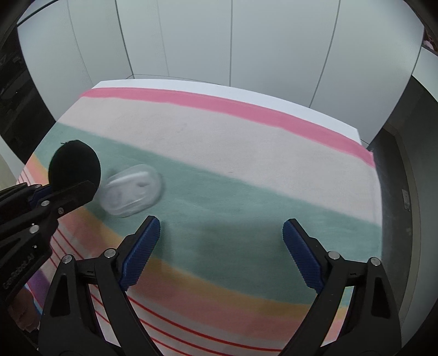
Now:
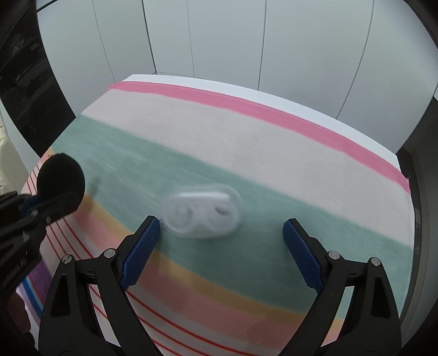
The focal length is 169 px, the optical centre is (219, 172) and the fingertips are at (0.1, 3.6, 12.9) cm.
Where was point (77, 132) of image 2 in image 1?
[56, 139]
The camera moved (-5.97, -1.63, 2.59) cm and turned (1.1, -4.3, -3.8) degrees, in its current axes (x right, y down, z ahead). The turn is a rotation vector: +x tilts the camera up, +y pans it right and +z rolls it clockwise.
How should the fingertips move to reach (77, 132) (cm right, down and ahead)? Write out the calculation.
In image 1: (56, 139)
Lens distortion: too large to triangulate
Estimated depth: about 18.4 cm
Right of the camera: about -21.8 cm
Down from the camera: about -6.1 cm
Offset = (right, down, depth) - fingertips = (-21.8, -6.1, 18.4) - (0.1, 3.6, 12.9) = (-21.9, -9.7, 5.5) cm
Is that point where the fingertips would close? no
